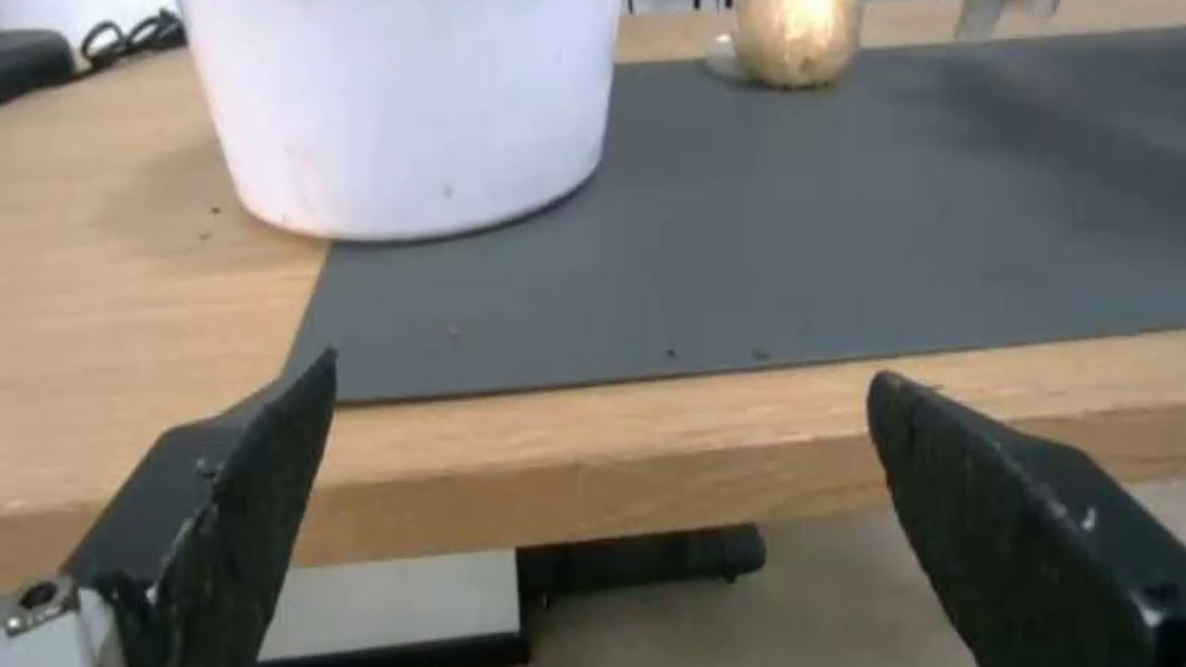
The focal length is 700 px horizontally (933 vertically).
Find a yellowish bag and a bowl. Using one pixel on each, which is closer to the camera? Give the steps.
Yellowish bag: at (797, 14), depth ≈ 45.6 cm
Bowl: at (404, 63), depth ≈ 26.3 cm
Compare the depths: 26.3 < 45.6
Closer to the camera: bowl
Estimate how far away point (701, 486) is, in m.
0.21
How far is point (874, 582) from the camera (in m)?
1.28
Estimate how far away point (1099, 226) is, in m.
0.30
